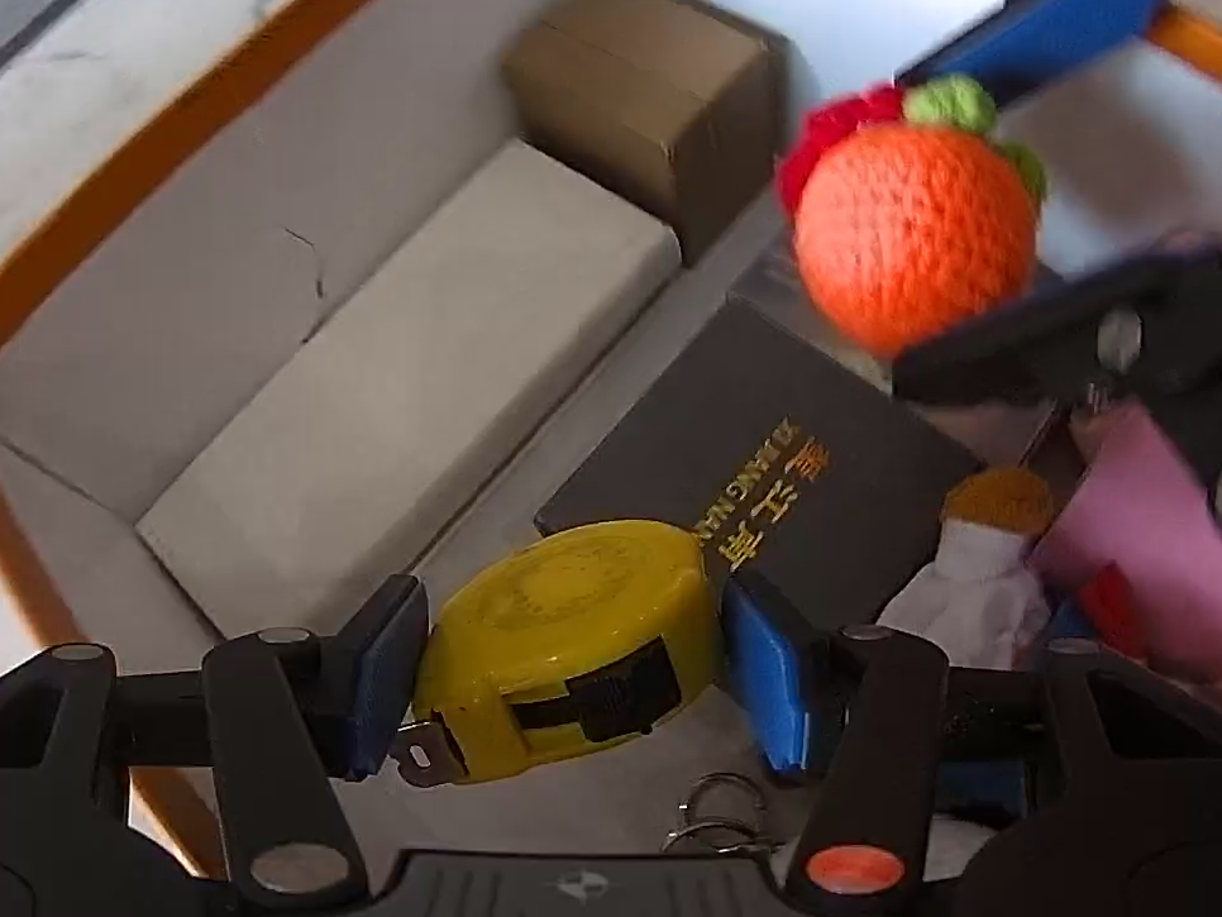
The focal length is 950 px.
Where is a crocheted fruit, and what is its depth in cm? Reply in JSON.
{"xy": [915, 233], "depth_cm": 13.6}
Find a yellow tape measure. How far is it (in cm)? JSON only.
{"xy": [567, 650], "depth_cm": 13.0}
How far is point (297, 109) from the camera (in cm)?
20.9
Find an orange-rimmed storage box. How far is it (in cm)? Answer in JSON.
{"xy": [251, 56], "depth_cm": 19.2}
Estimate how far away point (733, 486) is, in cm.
20.4
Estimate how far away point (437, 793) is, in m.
0.213
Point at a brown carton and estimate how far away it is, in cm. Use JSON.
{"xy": [643, 94], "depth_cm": 23.3}
